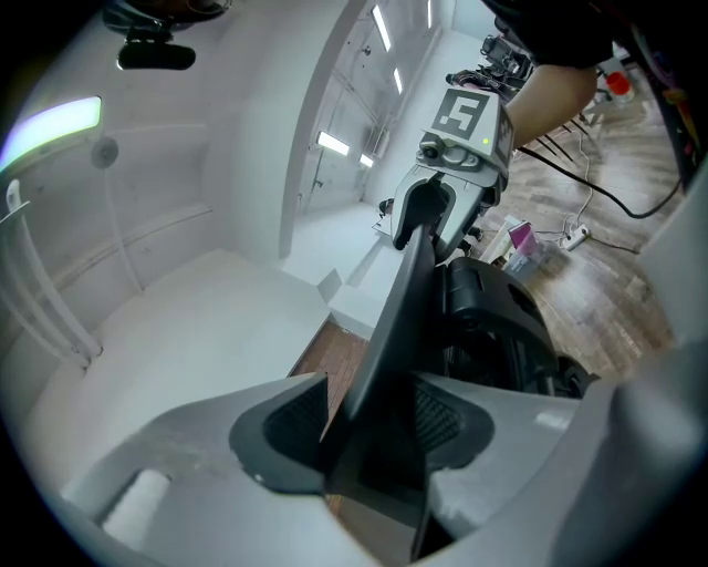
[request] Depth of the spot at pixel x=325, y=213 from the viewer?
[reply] 3.72 meters
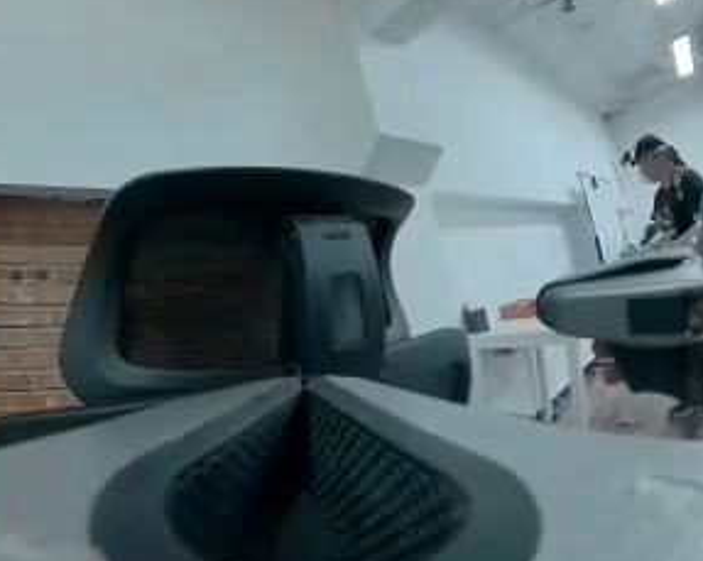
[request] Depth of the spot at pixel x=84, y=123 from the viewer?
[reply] 0.86 meters
